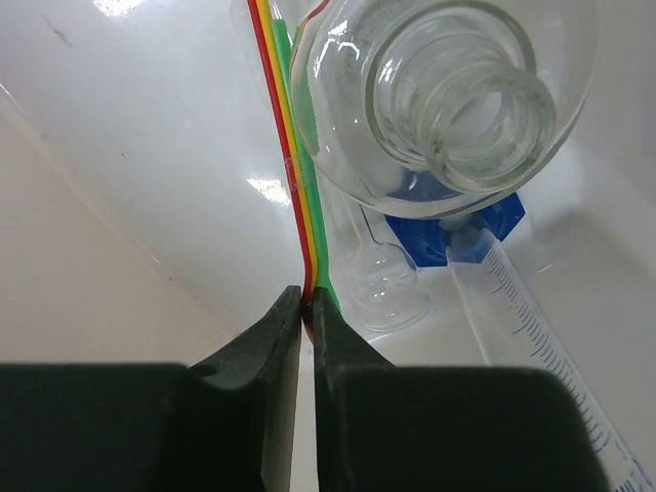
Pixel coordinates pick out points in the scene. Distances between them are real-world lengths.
- point x=292, y=367 distance from point x=347, y=278: 4 inches
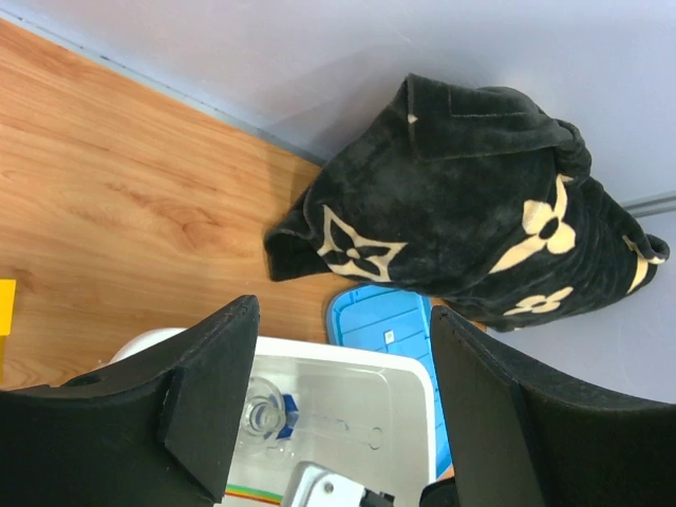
- point x=619, y=77 distance from point x=327, y=96: 14 inches
